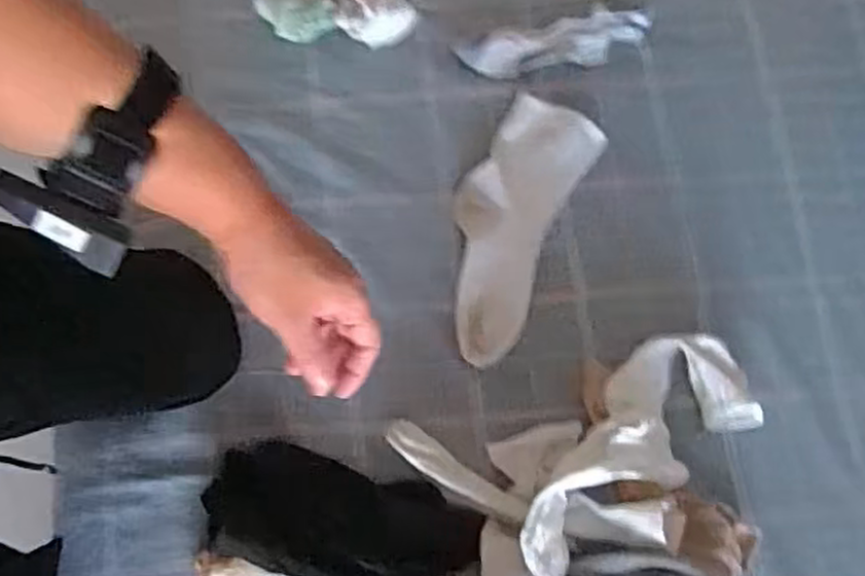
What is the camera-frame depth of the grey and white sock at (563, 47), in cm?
82.2
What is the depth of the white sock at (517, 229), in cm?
77.0
